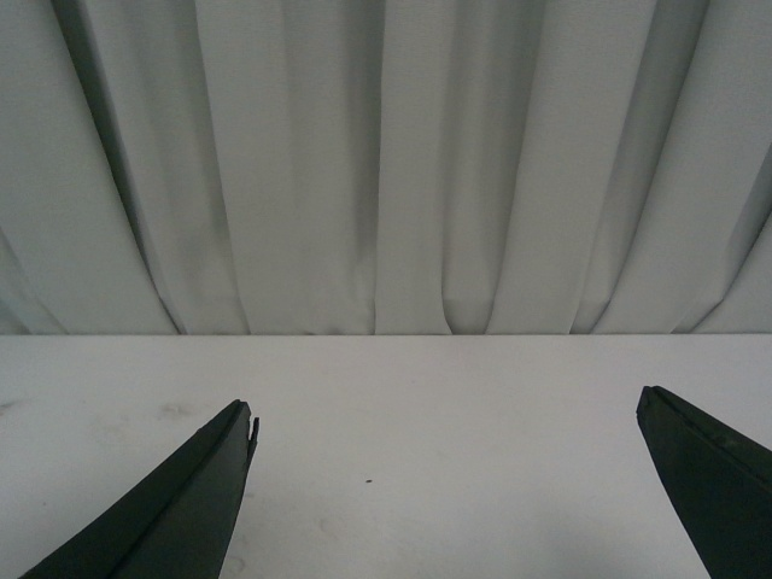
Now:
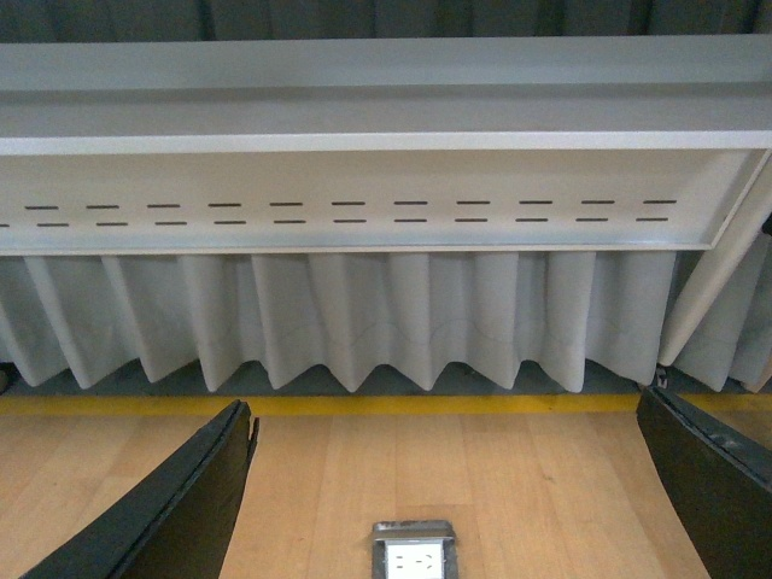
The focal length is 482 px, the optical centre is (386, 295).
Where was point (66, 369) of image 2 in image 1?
hidden
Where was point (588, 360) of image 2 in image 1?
hidden
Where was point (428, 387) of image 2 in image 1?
hidden
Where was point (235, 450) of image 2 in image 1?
on the gripper
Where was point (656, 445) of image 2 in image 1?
on the gripper
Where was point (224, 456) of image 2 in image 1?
on the gripper
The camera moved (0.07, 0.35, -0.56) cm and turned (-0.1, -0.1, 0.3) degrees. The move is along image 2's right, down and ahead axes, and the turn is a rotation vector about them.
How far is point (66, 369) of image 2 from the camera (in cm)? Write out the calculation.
In image 1: hidden, so can't triangulate
Estimated depth ≈ 94.2 cm
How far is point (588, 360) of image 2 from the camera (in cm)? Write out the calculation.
In image 1: hidden, so can't triangulate
Estimated depth ≈ 92.2 cm
